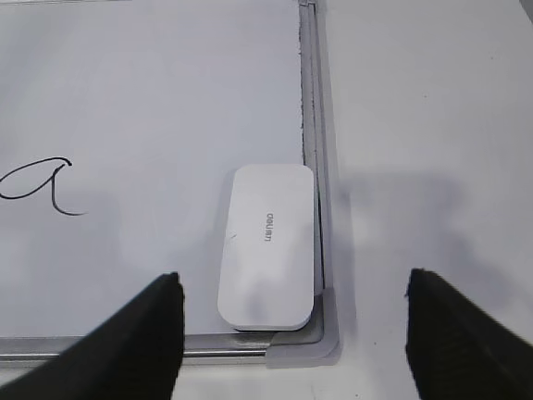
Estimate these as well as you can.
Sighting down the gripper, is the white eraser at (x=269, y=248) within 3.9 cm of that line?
no
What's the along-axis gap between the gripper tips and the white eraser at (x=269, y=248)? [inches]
6.5 in
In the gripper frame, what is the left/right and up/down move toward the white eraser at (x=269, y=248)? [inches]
0.5 in to the left, 3.1 in down
